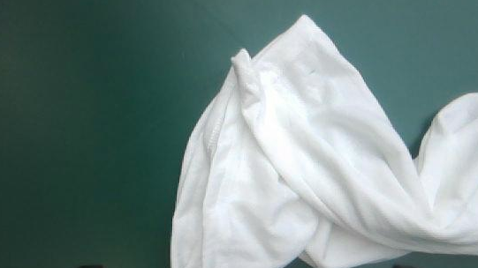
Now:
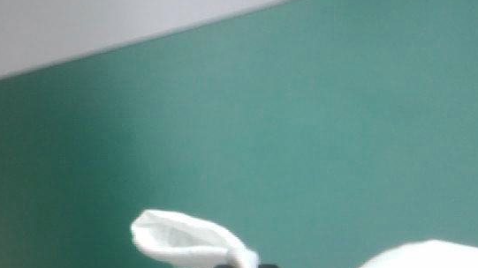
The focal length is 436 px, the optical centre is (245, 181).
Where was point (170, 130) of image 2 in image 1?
out of view
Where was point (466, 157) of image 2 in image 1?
out of view
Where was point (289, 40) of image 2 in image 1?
out of view
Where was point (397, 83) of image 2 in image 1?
out of view
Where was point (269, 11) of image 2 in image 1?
out of view
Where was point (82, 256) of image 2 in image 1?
[71, 38]
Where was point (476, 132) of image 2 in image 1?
out of view
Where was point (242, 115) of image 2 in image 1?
out of view
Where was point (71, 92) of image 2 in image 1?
out of view
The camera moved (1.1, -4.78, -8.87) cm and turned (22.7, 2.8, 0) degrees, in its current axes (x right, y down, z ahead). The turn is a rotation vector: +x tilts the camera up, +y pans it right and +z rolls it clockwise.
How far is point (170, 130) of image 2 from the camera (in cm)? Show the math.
In image 1: out of view, so can't triangulate
Depth by eye ≈ 49.5 cm
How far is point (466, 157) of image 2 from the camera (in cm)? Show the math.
In image 1: out of view, so can't triangulate
Depth by eye ≈ 48.3 cm
